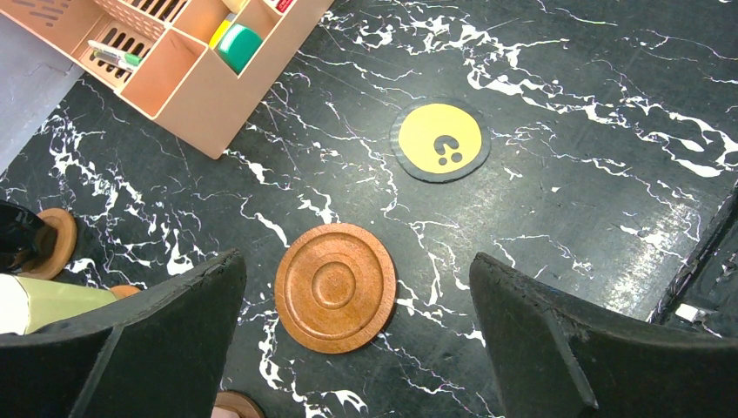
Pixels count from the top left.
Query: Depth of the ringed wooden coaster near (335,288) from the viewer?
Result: Approximately 12.7 inches.
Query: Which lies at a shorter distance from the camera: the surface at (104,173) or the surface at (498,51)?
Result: It looks like the surface at (498,51) is nearer.
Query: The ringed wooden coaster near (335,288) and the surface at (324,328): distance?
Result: Somewhere around 1.3 inches.
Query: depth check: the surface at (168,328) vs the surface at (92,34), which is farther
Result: The surface at (92,34) lies farther out.
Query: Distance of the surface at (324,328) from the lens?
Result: I'd say 12.3 inches.
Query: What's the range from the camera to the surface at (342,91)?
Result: I'd say 15.2 inches.
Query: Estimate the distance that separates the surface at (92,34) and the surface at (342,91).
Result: About 16.1 inches apart.
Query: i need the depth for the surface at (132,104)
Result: Somewhere near 13.6 inches.
